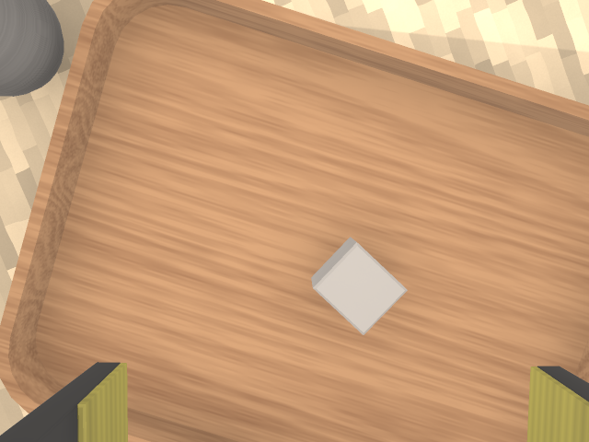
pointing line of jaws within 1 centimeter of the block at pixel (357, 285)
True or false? False.
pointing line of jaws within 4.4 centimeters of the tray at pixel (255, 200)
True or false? False.
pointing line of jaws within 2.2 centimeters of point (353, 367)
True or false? False.
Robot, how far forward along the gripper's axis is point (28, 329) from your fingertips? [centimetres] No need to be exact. Roughly 11 centimeters.
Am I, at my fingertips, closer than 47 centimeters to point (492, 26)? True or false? True.
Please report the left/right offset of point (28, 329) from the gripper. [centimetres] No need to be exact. 15 centimeters to the left.
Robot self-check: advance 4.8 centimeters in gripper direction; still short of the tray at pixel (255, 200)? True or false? True.
